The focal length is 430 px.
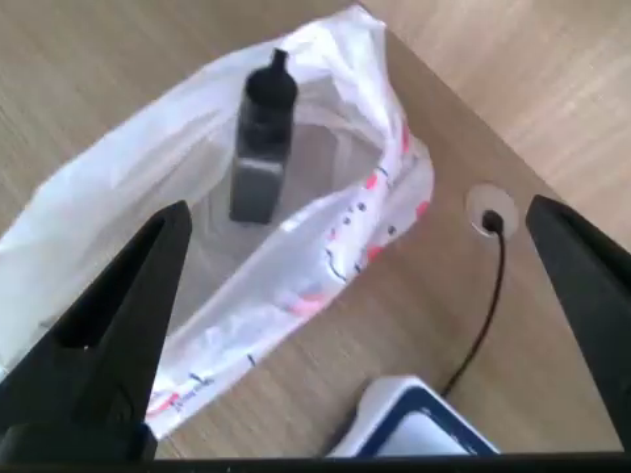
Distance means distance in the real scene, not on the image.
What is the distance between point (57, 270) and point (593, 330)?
0.936 feet

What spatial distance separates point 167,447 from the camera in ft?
0.92

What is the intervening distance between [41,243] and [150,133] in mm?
103

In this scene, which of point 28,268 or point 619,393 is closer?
point 619,393

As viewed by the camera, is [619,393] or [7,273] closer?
[619,393]

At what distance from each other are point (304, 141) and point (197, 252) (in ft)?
0.45

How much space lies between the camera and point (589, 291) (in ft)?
0.30

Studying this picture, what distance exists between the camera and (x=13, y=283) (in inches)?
9.83

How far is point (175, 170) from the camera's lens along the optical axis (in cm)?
33.9

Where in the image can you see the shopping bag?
[358,217]

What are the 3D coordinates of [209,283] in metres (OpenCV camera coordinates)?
(-0.083, 0.036, 0.336)

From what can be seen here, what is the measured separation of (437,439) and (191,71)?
0.35 m

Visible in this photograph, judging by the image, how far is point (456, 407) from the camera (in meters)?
0.32

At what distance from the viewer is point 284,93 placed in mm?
251

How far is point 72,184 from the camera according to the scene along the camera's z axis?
28.1 cm

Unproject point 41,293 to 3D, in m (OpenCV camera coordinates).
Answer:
(-0.166, 0.034, 0.257)

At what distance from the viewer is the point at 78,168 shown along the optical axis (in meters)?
0.28
